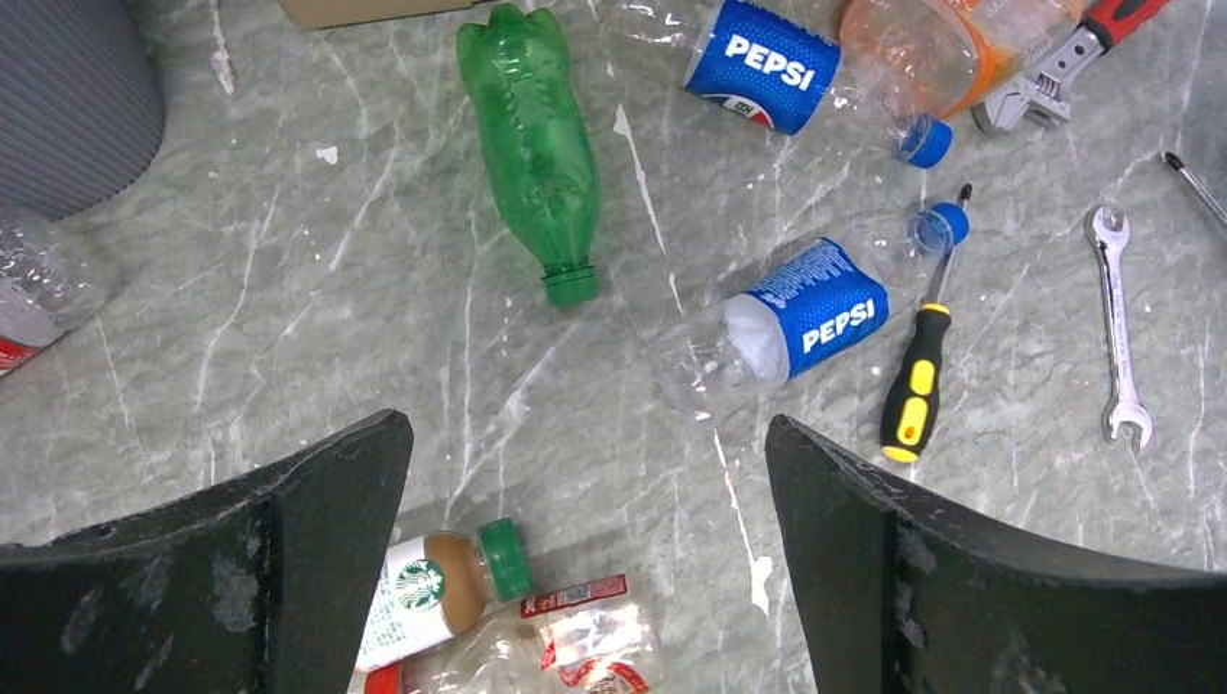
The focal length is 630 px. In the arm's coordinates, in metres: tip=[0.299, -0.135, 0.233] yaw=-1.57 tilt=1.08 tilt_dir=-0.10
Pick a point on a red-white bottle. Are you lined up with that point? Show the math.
Red-white bottle: pixel (52, 295)
Where the gripper would land, going straight down: (531, 447)
Offset right in the picture ≈ -0.228 m
Offset up in the picture ≈ 0.063 m
Picture right, in the arm's axes = (cos(yaw), sin(yaw)) = (cos(-1.57), sin(-1.57)) = (0.001, -1.000)
Picture up, in the arm's axes = (-sin(yaw), cos(yaw)) = (1.000, 0.001)
Move = offset right * picture right + offset up * picture up = -0.228 * (0.001, -1.000) + 0.063 * (1.000, 0.001) = (0.063, 0.228) m
New position = tip + move = (0.299, -0.135) + (0.063, 0.228) = (0.362, 0.093) m
Length of the move = sqrt(0.063^2 + 0.228^2) = 0.237 m
Lined up (within 0.02 m)? 0.237 >= 0.02, so no
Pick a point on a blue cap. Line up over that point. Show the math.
Blue cap: pixel (931, 136)
Where the gripper would land, going straight down: (531, 447)
Offset right in the picture ≈ 0.240 m
Offset up in the picture ≈ 0.197 m
Picture right, in the arm's axes = (cos(yaw), sin(yaw)) = (cos(-1.57), sin(-1.57)) = (0.001, -1.000)
Picture up, in the arm's axes = (-sin(yaw), cos(yaw)) = (1.000, 0.001)
Move = offset right * picture right + offset up * picture up = 0.240 * (0.001, -1.000) + 0.197 * (1.000, 0.001) = (0.197, -0.240) m
New position = tip + move = (0.299, -0.135) + (0.197, -0.240) = (0.496, -0.375) m
Length of the move = sqrt(0.197^2 + (-0.240)^2) = 0.310 m
Lined up to begin with (within 0.02 m)? 0.310 >= 0.02, so no
